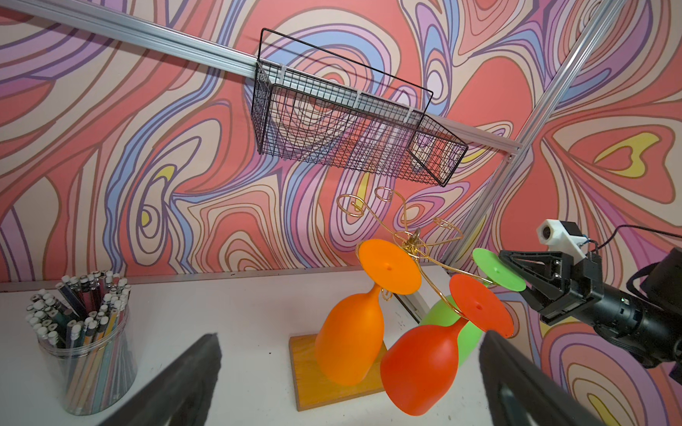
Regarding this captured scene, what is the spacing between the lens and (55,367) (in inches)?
12.79

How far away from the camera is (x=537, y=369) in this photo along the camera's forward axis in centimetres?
8.1

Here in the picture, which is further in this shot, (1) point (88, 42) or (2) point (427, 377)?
(1) point (88, 42)

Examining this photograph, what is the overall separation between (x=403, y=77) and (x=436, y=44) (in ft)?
0.308

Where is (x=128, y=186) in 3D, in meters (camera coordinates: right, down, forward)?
(-0.394, -0.047, 0.483)

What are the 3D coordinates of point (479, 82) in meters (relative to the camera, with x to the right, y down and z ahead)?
(0.348, -0.309, 0.635)

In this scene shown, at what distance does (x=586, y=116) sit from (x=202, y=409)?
0.926 metres

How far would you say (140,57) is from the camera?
1.288ft

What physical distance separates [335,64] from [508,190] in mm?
664

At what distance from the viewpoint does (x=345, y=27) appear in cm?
47.3

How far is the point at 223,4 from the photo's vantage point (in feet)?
1.288

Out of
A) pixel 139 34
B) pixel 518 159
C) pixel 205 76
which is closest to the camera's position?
pixel 139 34

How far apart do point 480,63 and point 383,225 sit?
1.497 ft

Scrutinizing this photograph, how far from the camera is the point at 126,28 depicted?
348mm

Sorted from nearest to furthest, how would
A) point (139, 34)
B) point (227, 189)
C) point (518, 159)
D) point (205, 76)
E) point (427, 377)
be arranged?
point (427, 377) → point (139, 34) → point (205, 76) → point (227, 189) → point (518, 159)

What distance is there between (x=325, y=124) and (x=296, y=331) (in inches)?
16.90

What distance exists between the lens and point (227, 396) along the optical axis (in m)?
0.448

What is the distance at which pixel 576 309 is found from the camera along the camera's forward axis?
32.7 cm

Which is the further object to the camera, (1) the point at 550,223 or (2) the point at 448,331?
(1) the point at 550,223

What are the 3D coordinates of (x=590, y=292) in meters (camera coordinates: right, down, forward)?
(0.298, 0.088, 0.309)

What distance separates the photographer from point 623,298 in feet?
1.060

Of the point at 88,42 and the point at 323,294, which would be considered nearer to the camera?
the point at 88,42

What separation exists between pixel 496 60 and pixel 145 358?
93.8 centimetres
